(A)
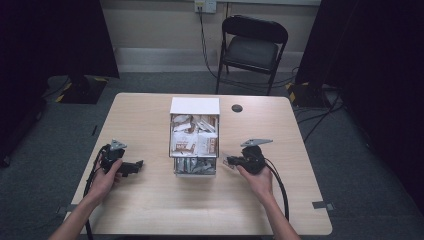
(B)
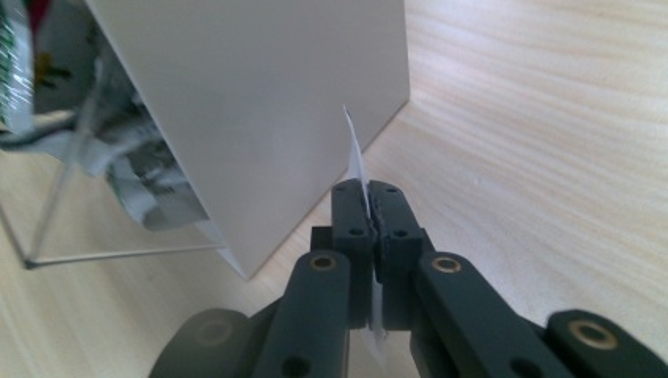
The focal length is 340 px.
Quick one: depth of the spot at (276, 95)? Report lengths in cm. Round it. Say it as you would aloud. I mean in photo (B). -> eleven centimetres
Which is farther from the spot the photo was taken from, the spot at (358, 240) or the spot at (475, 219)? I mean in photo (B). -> the spot at (475, 219)
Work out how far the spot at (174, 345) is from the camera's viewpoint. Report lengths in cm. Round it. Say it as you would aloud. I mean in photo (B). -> five centimetres
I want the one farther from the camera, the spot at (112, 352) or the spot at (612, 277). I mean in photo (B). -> the spot at (112, 352)
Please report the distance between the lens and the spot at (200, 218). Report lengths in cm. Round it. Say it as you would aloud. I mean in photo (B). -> thirteen centimetres
